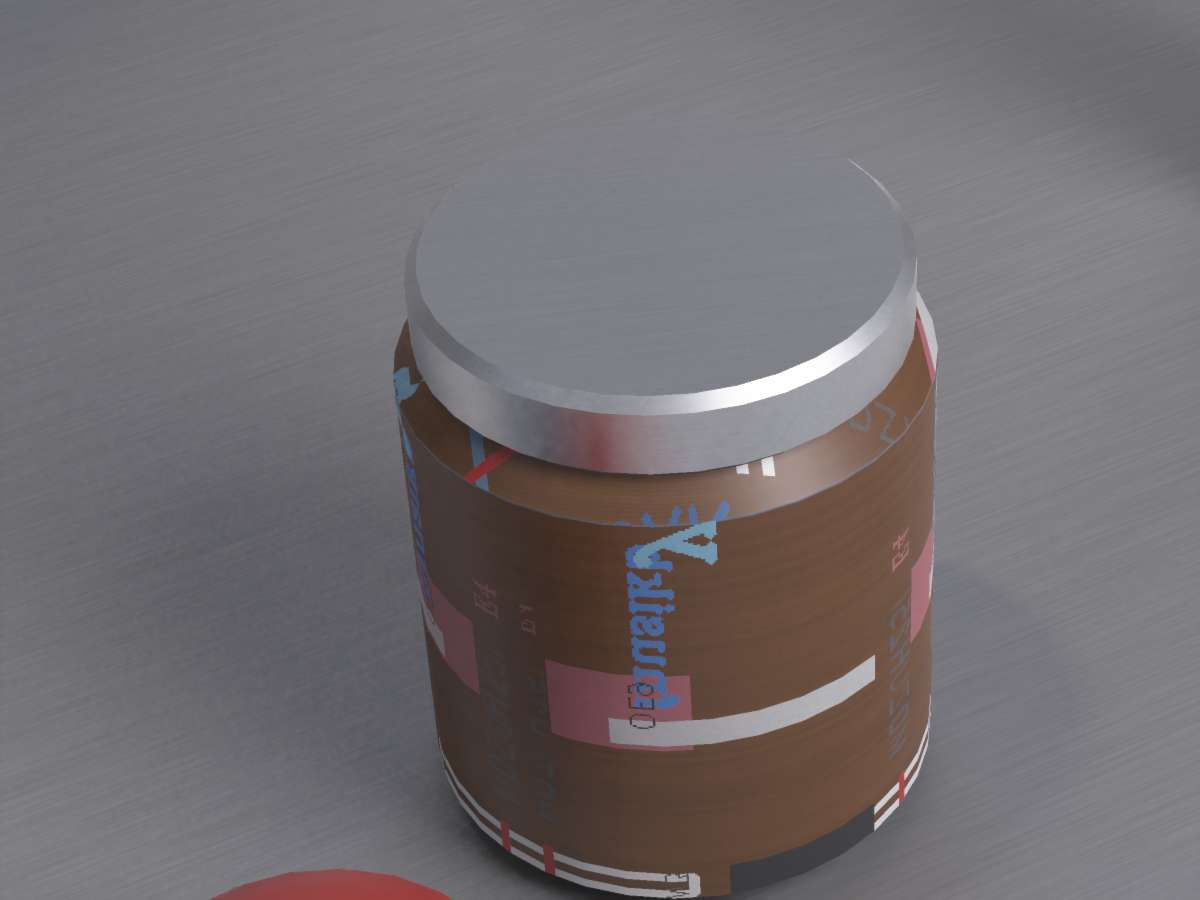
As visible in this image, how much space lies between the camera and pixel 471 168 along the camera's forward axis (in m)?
0.67

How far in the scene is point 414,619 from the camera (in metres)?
0.56

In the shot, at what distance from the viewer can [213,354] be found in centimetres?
62.4

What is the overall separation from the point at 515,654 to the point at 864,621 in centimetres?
5.5

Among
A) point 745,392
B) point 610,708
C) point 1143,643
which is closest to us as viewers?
point 745,392

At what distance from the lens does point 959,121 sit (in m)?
0.68

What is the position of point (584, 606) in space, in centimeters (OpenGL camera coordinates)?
(-0.2, -2.4, -45.1)

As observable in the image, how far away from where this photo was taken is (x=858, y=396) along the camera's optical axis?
0.44m

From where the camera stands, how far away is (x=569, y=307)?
1.471 feet

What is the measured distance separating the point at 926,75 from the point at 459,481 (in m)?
0.28

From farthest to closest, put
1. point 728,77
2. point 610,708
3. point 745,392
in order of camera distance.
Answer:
point 728,77 > point 610,708 > point 745,392

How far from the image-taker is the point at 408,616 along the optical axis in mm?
556

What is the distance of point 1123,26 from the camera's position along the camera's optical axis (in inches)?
27.81

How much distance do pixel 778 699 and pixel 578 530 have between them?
47 millimetres

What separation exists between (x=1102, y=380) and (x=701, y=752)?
0.17 meters

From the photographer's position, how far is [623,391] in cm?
43.1

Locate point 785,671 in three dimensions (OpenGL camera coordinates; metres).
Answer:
(0.029, -0.034, -0.462)

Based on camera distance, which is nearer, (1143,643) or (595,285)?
(595,285)

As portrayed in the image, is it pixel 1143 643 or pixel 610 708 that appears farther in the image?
pixel 1143 643

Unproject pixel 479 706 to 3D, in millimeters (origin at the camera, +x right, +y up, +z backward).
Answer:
(-20, -42, -482)

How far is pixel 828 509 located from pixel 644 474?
0.03 meters

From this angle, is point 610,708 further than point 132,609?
No

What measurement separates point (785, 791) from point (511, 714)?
1.81 inches
